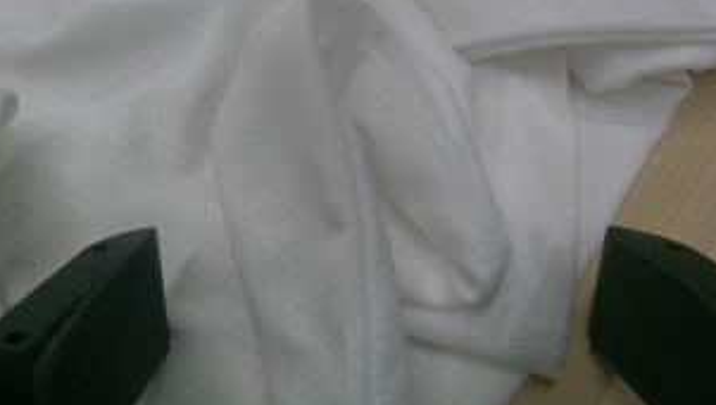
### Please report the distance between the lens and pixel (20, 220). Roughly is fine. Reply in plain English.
The distance between the lens and pixel (20, 220) is 11 centimetres.

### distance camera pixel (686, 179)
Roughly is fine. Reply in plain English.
The distance between the lens and pixel (686, 179) is 12 centimetres.

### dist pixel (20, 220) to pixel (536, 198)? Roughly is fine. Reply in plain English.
Pixel (536, 198) lies at a distance from pixel (20, 220) of about 11 centimetres.

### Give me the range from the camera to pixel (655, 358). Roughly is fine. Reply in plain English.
The distance between the lens and pixel (655, 358) is 7 centimetres.

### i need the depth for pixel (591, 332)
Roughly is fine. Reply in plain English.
Looking through the camera, pixel (591, 332) is about 10 centimetres away.

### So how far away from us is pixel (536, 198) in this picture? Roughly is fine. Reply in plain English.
The picture puts pixel (536, 198) at a depth of 11 centimetres.

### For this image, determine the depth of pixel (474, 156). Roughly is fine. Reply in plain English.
The estimated depth of pixel (474, 156) from the camera is 10 centimetres.

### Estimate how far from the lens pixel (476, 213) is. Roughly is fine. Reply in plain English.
Pixel (476, 213) sits 10 centimetres from the camera.

